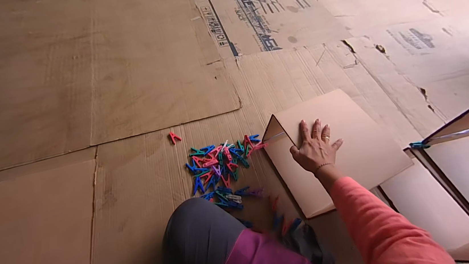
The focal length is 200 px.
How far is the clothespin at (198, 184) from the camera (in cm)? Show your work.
Edges: (195, 176), (195, 195)
Physical size ≈ 6.3 cm
Size in pixels = 195 - 176 = 19 px
Distance = focal length · physical size / size in pixels = 200 · 6.3 / 19 = 66.3 cm
